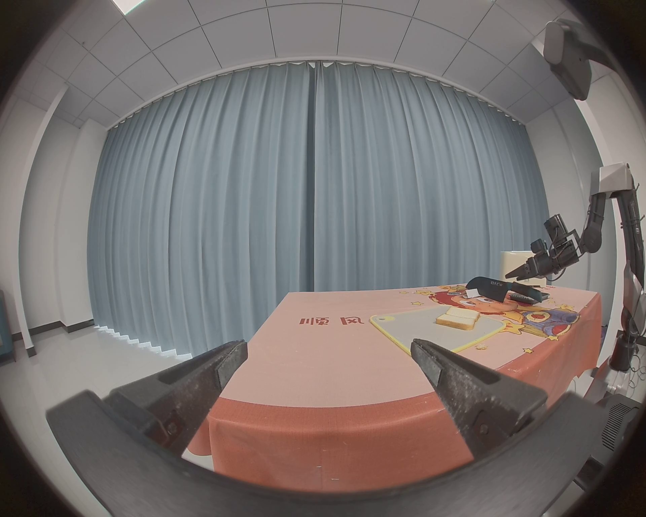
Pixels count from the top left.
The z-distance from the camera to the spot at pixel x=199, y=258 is 116.6 cm.
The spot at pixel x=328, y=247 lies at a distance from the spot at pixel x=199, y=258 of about 97.8 cm.
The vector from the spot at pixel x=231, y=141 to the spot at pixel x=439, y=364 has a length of 165.2 cm.
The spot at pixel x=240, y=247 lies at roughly 119.9 cm from the camera.
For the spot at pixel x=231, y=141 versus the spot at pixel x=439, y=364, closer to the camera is the spot at pixel x=439, y=364.
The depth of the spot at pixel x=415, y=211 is 121.0 cm.
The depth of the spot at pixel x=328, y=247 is 120.0 cm.
